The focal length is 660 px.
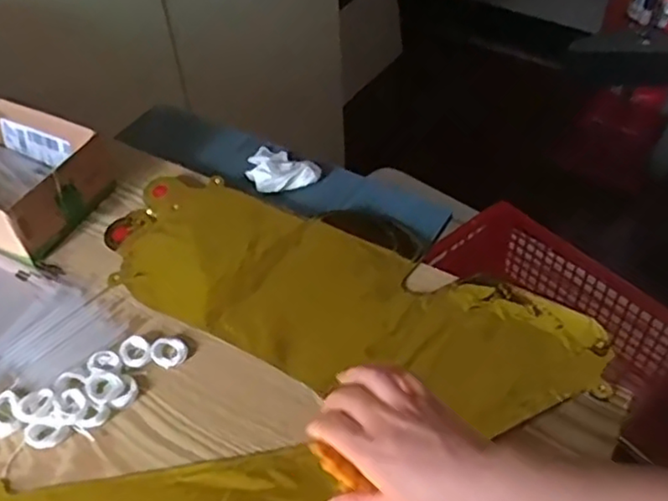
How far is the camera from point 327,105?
165.4 centimetres

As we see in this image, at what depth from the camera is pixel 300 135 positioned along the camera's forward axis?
171.7 cm

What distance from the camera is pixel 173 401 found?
521 mm

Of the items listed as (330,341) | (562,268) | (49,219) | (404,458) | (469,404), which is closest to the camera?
(404,458)

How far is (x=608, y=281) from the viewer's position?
37.90 inches

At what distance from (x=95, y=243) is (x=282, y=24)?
112.8 cm

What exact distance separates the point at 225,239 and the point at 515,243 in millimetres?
587

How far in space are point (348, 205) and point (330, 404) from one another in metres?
0.264

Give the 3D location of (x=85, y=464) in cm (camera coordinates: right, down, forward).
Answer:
(-18.6, 16.0, 49.0)

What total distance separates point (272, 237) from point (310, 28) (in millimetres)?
1115

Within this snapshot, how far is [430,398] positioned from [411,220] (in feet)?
0.861

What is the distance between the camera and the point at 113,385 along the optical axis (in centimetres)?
52.2

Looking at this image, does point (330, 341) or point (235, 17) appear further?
point (235, 17)

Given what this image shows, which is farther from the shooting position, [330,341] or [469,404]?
[330,341]

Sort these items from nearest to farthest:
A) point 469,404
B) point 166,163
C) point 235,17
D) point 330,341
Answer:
1. point 469,404
2. point 330,341
3. point 166,163
4. point 235,17

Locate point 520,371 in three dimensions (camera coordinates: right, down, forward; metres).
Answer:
(0.148, 0.096, 0.521)

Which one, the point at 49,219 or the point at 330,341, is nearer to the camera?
the point at 330,341

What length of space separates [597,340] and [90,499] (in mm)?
411

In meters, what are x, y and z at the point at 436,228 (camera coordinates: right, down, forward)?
(0.105, -0.023, 0.674)

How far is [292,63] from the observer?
167.0 centimetres

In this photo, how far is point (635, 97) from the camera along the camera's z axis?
6.982 ft

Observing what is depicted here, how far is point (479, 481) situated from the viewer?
399 mm

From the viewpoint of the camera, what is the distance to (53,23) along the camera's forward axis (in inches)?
38.79
